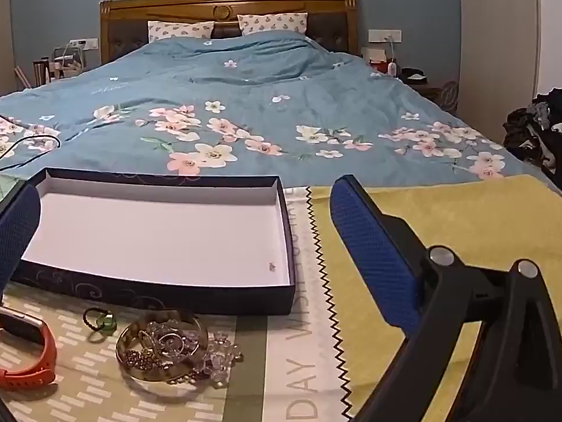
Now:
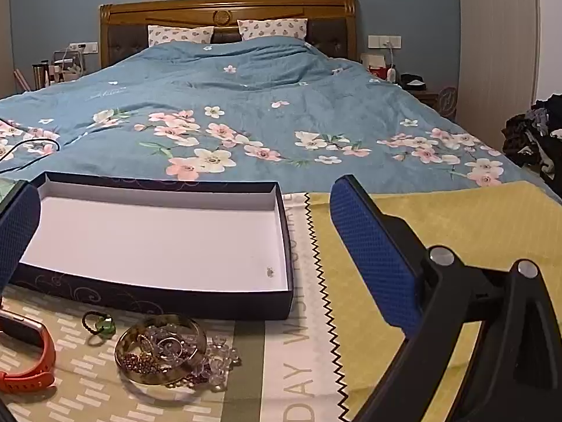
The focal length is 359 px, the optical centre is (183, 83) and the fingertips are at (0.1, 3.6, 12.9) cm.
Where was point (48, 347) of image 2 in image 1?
[48, 344]
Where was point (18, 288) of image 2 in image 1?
[19, 285]
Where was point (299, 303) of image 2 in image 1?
[301, 298]
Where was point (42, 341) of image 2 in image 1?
[42, 338]
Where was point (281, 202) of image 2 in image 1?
[282, 196]
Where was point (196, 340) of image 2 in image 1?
[198, 335]
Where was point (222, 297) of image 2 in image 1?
[224, 292]
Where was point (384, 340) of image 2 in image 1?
[389, 335]
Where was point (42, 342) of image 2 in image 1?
[42, 339]
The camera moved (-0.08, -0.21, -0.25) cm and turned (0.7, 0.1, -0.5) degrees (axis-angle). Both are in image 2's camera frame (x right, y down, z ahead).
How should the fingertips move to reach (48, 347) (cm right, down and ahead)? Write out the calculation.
Match in image 1: (48, 344)
Lens distortion: too large to triangulate
Depth ≈ 18.0 cm
Right of the camera ≈ -9.1 cm
Down from the camera ≈ 17.7 cm
From the fingertips = (right, down, depth) - fingertips = (-9.1, 17.7, 18.0) - (0.1, 3.6, 12.9) = (-9.2, 14.1, 5.1) cm
Would the fingertips close on that exact spot? no
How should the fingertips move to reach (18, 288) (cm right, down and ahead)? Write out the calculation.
Match in image 1: (19, 285)
Lens distortion: too large to triangulate
Depth ≈ 25.5 cm
Right of the camera ≈ -14.6 cm
Down from the camera ≈ 18.2 cm
From the fingertips = (right, down, depth) - fingertips = (-14.6, 18.2, 25.5) - (0.1, 3.6, 12.9) = (-14.7, 14.6, 12.6) cm
Would the fingertips close on that exact spot? no
